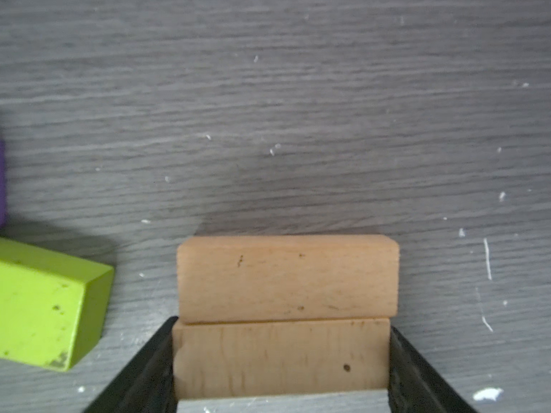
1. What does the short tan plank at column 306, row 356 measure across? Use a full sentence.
The width across the short tan plank at column 306, row 356 works out to 2.2 cm.
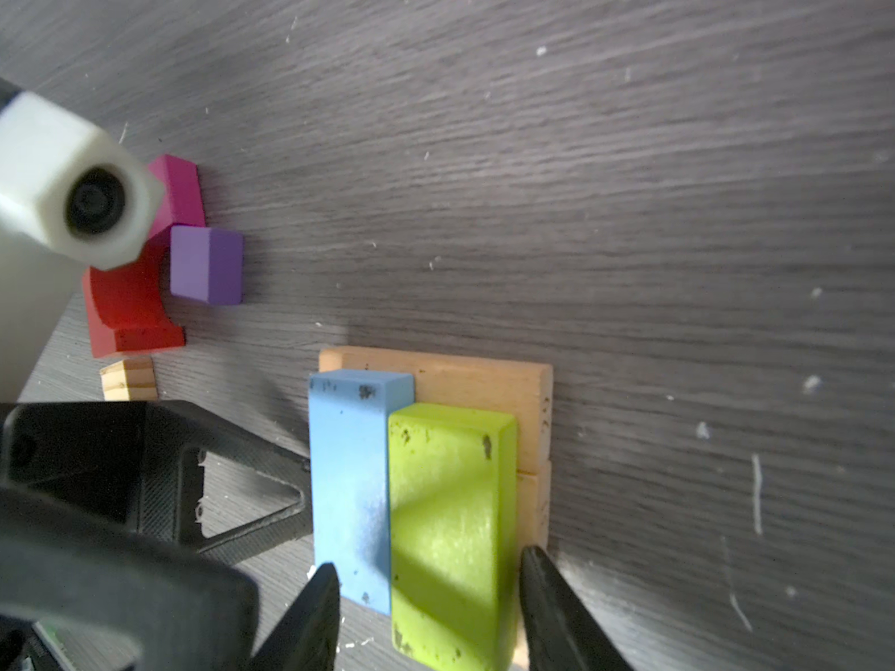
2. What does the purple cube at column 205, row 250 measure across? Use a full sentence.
The width across the purple cube at column 205, row 250 works out to 3.2 cm.
